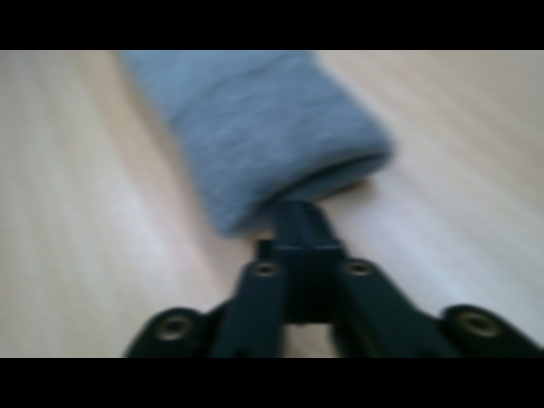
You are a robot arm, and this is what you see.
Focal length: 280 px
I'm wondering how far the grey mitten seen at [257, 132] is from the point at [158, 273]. 0.078 metres
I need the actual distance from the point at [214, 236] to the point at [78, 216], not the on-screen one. 0.075 metres
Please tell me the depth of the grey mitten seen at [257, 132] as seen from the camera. 0.128 metres
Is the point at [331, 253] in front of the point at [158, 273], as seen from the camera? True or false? true
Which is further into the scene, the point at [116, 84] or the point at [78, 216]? the point at [116, 84]
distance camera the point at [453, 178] 0.129 metres
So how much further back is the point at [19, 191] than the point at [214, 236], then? 0.024 metres
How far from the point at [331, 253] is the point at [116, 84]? 0.185 metres
